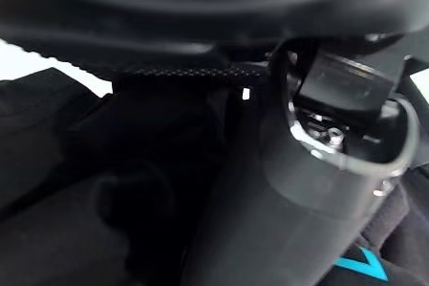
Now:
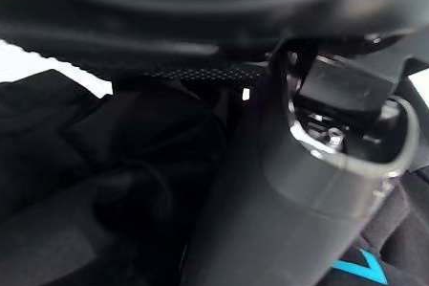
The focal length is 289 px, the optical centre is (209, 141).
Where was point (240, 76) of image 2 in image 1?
on the gripper
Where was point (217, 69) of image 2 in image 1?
on the gripper
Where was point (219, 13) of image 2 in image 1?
on the gripper
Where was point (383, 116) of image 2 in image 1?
on the gripper
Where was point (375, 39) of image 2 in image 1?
on the gripper
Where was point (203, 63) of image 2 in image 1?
on the gripper
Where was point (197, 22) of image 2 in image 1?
on the gripper
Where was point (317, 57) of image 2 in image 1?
on the gripper
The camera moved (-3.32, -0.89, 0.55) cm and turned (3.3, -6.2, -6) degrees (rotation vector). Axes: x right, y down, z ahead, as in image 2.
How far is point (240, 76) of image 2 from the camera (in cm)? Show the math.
In image 1: it moves with the camera, so can't triangulate
Depth by eye ≈ 7.3 cm
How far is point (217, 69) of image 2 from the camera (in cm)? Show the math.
In image 1: it moves with the camera, so can't triangulate
Depth by eye ≈ 7.0 cm
